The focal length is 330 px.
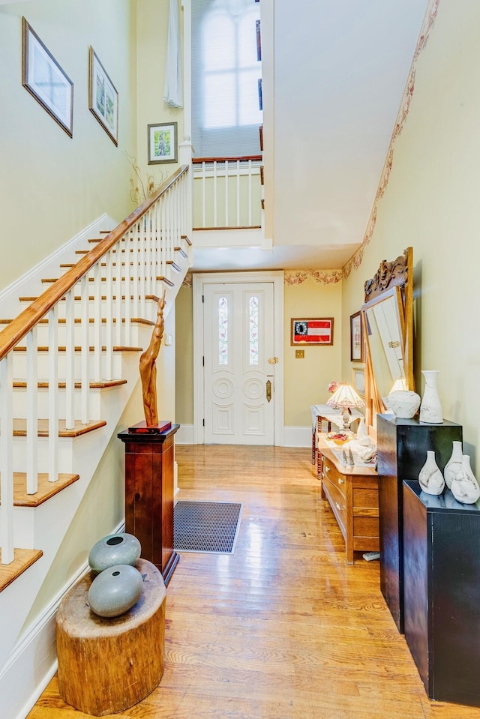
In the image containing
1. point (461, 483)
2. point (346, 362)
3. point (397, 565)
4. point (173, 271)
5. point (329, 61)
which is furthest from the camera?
point (346, 362)

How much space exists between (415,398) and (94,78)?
393cm

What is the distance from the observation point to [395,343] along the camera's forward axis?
6.93ft

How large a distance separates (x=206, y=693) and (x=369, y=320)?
2.41m

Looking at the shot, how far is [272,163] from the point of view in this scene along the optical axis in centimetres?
270

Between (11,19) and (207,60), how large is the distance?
2.95 m

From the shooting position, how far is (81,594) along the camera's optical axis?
1358 mm

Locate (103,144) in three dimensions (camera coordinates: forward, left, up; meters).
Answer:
(3.38, 1.38, 2.17)

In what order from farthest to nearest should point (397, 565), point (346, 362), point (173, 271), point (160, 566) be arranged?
point (346, 362) → point (173, 271) → point (160, 566) → point (397, 565)

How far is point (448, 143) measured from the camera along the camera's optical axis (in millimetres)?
1609

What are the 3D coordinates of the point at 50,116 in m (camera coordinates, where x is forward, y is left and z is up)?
(2.59, 1.47, 1.88)

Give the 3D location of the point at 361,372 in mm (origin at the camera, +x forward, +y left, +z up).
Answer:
(3443, -1249, -139)

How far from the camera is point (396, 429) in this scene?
156 centimetres

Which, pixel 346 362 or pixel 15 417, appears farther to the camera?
pixel 346 362

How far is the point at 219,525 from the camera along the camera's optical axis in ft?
8.05

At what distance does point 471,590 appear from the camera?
122 centimetres

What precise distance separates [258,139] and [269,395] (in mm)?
3390

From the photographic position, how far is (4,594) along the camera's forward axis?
106 centimetres

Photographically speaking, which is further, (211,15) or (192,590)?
(211,15)

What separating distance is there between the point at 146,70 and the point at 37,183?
2.80 metres

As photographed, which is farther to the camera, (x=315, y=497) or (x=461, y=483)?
(x=315, y=497)

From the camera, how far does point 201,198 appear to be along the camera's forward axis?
3941 mm

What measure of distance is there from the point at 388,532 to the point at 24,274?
9.13 ft
